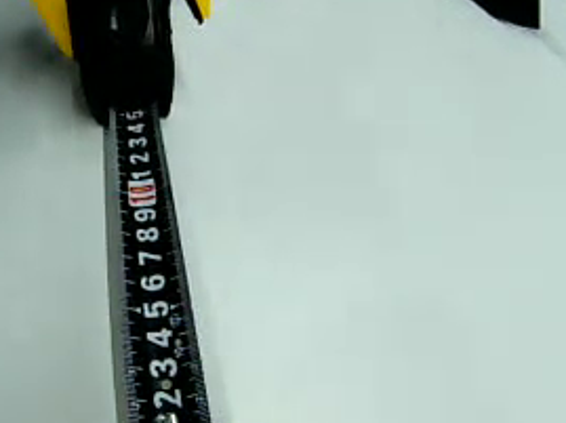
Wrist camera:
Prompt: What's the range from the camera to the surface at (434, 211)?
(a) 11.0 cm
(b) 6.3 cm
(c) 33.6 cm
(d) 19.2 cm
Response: (d)

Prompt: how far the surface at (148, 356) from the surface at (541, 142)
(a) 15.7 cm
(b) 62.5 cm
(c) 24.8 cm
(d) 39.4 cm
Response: (c)

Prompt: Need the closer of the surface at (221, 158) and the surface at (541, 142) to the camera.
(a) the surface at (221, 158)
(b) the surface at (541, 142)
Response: (a)

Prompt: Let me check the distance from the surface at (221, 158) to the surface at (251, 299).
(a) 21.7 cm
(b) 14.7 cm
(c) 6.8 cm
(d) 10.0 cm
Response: (c)

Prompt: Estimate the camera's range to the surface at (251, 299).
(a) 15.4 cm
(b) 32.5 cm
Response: (a)

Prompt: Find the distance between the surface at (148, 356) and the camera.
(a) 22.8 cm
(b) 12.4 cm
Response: (b)

